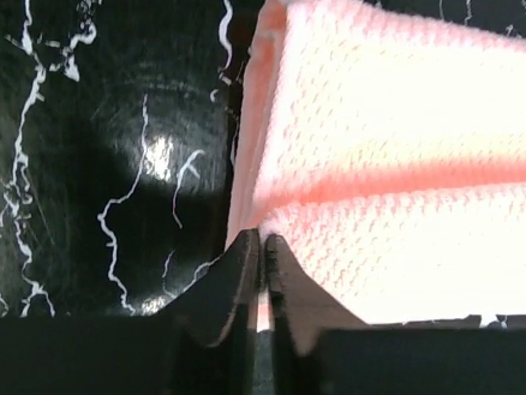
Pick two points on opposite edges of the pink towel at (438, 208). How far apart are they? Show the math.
Real size ~ 11.4 cm
Edge pixels: (414, 319), (477, 31)
Apparent size = sqrt((477 - 414)**2 + (319 - 31)**2) = 295 px
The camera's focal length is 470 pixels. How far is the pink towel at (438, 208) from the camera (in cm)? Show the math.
Depth = focal length * real size / apparent size = 470 * 11.4 / 295 = 18.2 cm
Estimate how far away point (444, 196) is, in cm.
17.5
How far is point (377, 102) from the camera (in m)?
0.159
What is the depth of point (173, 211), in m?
0.161
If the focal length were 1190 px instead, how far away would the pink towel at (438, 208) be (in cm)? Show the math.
Depth = focal length * real size / apparent size = 1190 * 11.4 / 295 = 46.0 cm
